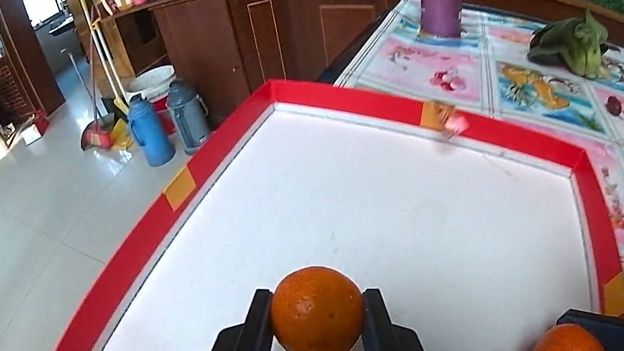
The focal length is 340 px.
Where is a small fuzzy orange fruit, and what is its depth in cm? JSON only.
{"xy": [317, 305], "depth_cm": 10.2}
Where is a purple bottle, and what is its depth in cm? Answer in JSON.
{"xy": [434, 1], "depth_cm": 39.3}
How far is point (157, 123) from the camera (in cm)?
144.7
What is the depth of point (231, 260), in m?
0.183
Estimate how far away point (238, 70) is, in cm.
136.9
